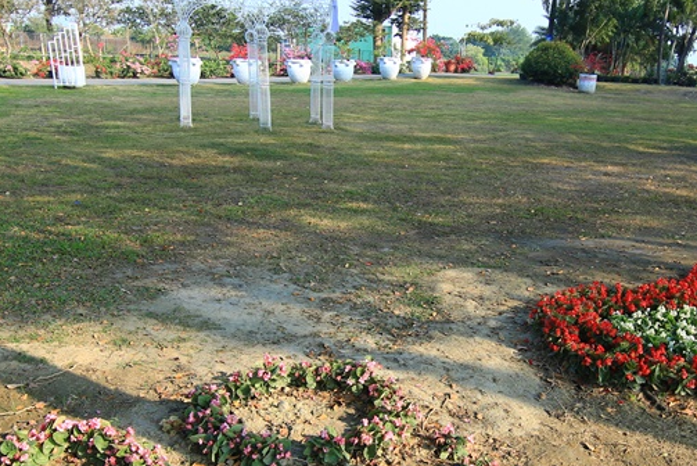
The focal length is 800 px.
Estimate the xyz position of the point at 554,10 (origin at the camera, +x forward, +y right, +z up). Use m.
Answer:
(42.96, 11.09, 11.79)

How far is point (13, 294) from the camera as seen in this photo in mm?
5853

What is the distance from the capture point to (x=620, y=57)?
146 ft

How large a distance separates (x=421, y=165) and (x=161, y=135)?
4910mm

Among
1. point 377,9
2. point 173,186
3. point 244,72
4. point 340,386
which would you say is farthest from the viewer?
point 377,9

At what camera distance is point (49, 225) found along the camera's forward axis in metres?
7.78

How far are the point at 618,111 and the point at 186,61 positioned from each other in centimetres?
1394

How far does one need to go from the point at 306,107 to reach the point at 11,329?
1630cm

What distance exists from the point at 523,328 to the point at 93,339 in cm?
283

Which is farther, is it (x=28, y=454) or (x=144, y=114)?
(x=144, y=114)

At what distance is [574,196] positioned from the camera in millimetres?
10221

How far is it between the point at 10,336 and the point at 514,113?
1816cm

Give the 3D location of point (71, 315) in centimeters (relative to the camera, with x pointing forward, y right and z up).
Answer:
(550, -183, -56)

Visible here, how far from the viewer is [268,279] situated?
6.41 meters

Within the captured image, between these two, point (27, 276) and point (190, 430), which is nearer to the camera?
point (190, 430)

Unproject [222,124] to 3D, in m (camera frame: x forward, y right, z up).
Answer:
(16.41, -2.44, 2.11)

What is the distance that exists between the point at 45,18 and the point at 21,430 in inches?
1600

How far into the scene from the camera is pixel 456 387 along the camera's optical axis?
4.57m

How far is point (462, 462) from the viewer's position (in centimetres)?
368

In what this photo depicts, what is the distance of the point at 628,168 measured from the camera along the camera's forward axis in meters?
12.7

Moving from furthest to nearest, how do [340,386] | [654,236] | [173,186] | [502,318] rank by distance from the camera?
[173,186]
[654,236]
[502,318]
[340,386]

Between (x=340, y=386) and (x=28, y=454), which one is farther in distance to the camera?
(x=340, y=386)

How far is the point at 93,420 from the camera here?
3.84 meters
